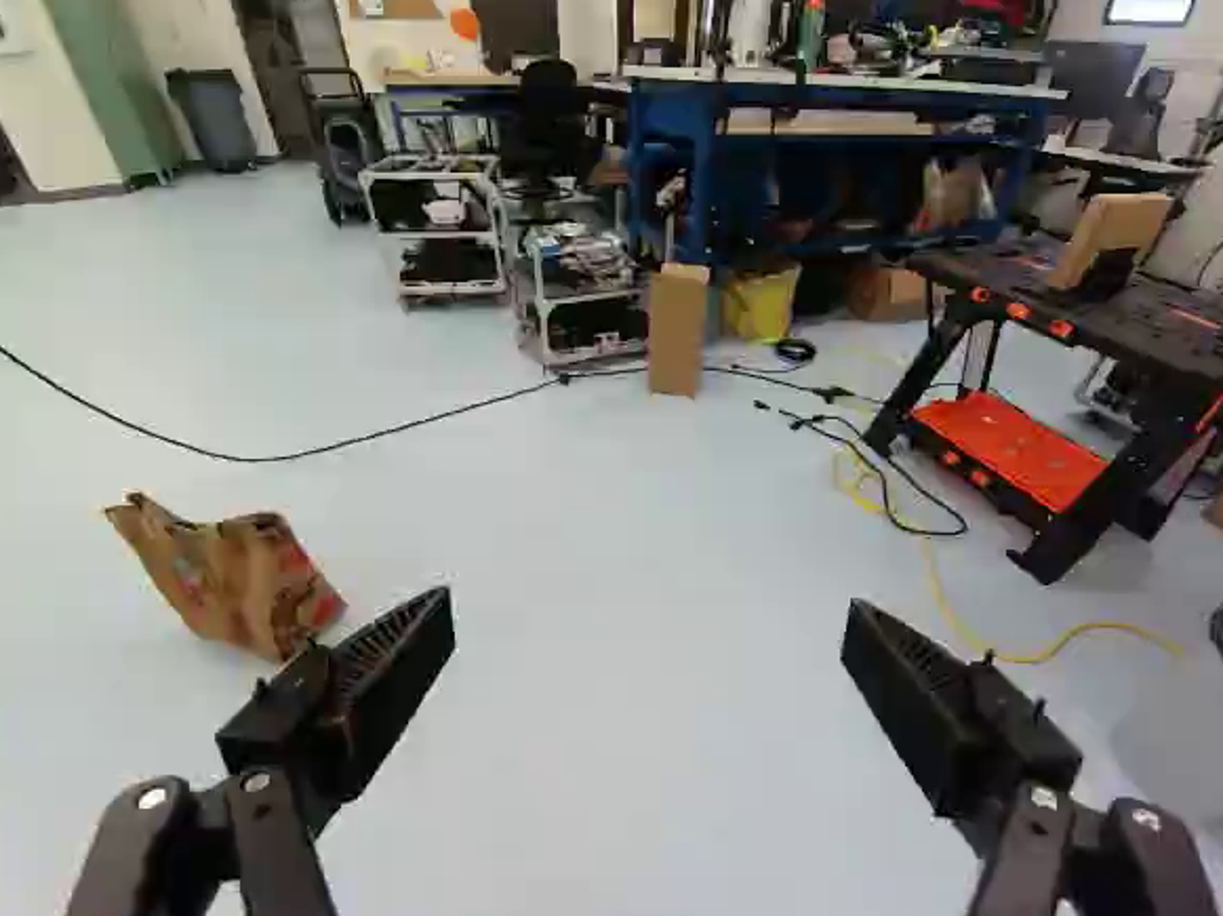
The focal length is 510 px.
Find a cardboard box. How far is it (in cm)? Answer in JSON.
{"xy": [674, 331], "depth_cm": 191.0}
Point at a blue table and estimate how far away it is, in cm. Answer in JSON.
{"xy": [840, 135], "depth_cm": 198.2}
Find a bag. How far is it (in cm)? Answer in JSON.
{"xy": [230, 578], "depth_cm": 108.1}
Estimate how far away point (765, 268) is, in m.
2.302
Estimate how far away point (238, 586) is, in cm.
108.8
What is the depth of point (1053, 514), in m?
1.410
